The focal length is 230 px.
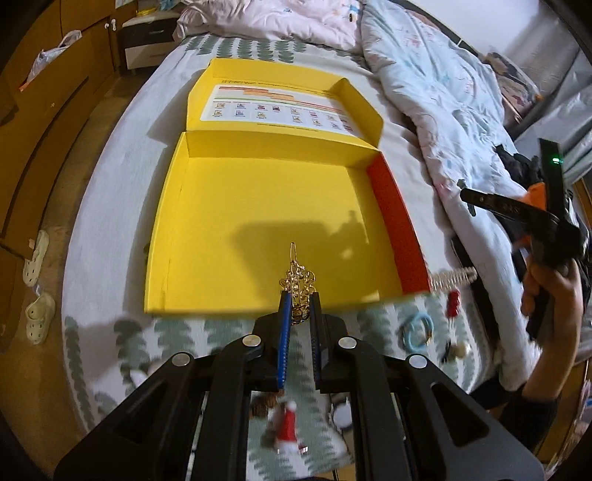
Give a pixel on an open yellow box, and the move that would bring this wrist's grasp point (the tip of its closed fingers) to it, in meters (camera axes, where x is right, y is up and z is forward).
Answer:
[207,237], offset (-0.114, 0.039, 0.146)

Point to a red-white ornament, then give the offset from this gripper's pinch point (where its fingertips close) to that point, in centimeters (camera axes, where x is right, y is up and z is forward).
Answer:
[287,426], offset (-1.2, -18.6, 7.7)

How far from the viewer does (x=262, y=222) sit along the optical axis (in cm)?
30.3

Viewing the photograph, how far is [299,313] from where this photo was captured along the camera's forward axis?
0.417ft

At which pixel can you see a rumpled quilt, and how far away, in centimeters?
(451, 104), 67.7 centimeters

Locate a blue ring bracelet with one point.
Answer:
[416, 331]

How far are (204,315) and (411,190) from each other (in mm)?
431

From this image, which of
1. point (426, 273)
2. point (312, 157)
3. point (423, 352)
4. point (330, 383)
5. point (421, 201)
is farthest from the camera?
point (421, 201)

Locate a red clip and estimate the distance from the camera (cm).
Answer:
(453, 302), 33.2 cm

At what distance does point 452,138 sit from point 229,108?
52.7 centimetres

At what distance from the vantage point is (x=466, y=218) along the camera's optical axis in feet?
1.246

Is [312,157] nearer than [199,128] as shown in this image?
No

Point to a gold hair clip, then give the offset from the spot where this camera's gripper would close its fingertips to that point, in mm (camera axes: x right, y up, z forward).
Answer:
[298,285], offset (1, 8, 4)

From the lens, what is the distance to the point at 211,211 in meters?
0.293

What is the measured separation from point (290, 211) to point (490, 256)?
0.400 metres

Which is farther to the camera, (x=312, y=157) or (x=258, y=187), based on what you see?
(x=312, y=157)

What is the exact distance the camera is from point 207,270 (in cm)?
26.0

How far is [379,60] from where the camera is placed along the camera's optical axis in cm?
59.0

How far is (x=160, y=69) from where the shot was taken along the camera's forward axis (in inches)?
16.70

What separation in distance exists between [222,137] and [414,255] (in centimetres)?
32.6

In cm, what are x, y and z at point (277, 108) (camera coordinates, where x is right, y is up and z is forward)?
(-3.5, 23.6, 35.9)

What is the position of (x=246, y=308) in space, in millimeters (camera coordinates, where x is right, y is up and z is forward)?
(-59, -78, 253)

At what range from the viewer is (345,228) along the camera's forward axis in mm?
330
